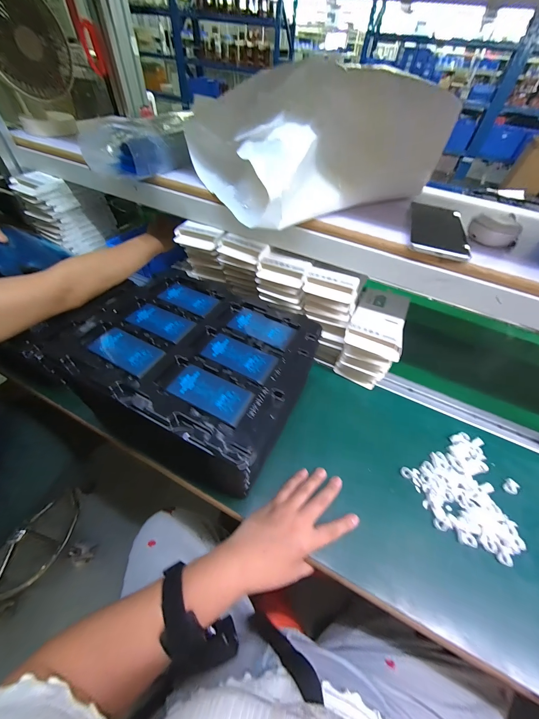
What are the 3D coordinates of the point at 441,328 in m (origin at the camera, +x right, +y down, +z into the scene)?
(0.526, -0.096, 0.799)

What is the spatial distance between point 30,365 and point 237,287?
14.82 inches

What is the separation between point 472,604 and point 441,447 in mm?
188

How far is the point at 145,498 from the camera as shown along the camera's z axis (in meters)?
0.91

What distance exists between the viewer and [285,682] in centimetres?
27.6

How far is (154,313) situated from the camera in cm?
35.9

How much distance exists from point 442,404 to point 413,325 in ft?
1.40

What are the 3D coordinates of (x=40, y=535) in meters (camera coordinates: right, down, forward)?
(-0.693, 0.533, 0.791)

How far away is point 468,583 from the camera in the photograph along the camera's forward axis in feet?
1.03

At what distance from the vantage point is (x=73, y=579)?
0.80 metres

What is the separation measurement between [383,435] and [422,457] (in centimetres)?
6.3

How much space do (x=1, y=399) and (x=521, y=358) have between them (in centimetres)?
122.8

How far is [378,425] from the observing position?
0.43 metres

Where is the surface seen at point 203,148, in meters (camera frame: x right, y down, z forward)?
(-0.105, -0.334, 0.415)

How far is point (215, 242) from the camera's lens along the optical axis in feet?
1.45

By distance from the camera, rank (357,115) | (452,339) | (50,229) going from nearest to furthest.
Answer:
(357,115) → (50,229) → (452,339)

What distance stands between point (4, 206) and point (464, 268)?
1.25 meters

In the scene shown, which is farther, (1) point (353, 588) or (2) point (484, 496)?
(2) point (484, 496)

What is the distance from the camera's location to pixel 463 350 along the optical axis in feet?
2.56

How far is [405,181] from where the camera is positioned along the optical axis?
17.92 inches

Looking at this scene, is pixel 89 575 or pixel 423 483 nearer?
pixel 423 483

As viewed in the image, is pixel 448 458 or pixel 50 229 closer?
pixel 448 458

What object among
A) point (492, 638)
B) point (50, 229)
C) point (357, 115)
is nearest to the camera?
point (492, 638)
